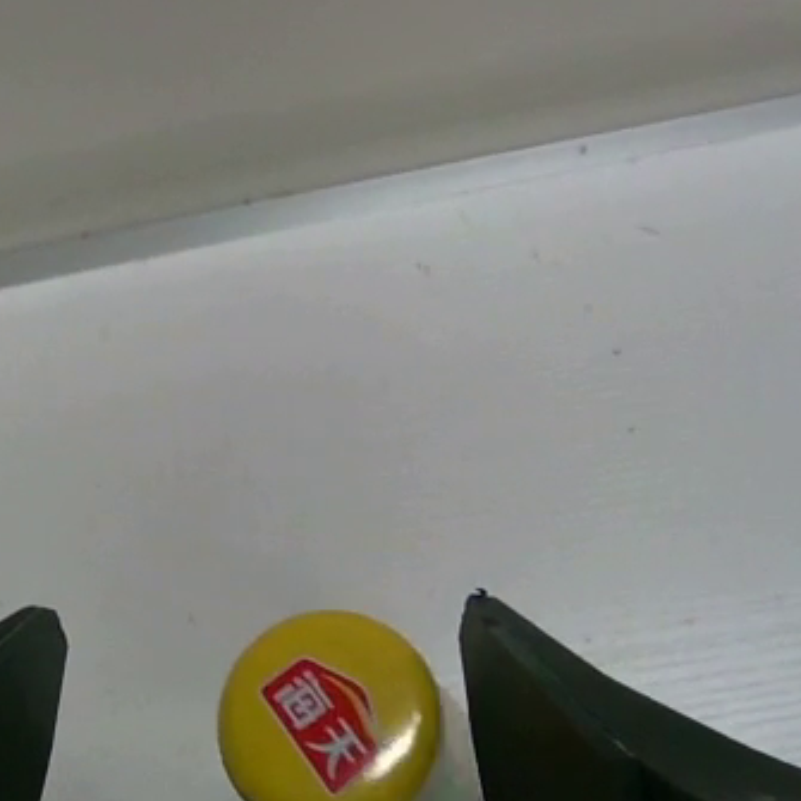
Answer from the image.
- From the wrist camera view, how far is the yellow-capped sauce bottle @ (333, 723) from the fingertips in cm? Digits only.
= 2.2
